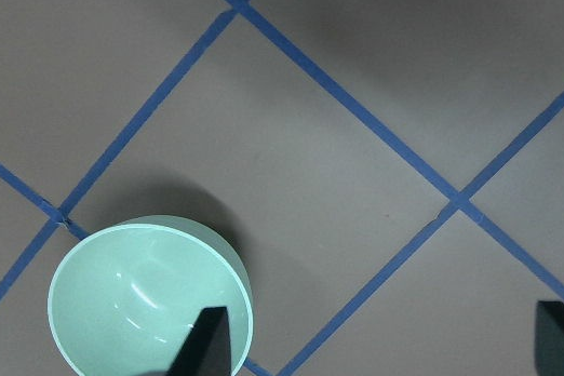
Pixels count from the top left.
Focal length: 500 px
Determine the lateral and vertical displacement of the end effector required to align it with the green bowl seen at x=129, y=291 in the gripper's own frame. Left by 18.6 cm, then down by 9.6 cm
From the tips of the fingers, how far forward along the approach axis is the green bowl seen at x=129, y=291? About 23.7 cm
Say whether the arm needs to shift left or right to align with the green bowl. Left
